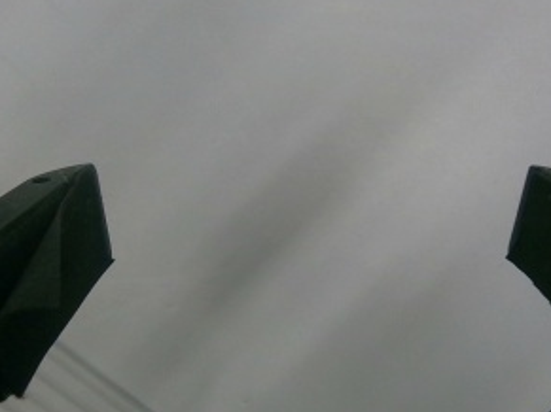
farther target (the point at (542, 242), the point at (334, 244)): the point at (334, 244)
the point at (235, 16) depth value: 16.8 centimeters
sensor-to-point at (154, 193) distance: 17.5 centimeters
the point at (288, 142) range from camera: 17.4 centimeters
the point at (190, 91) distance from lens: 17.1 centimeters
